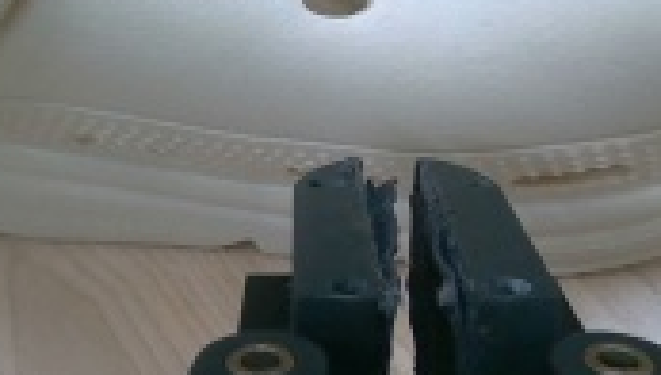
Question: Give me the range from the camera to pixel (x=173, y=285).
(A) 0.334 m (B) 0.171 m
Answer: B

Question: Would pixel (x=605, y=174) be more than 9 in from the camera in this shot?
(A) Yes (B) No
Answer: B

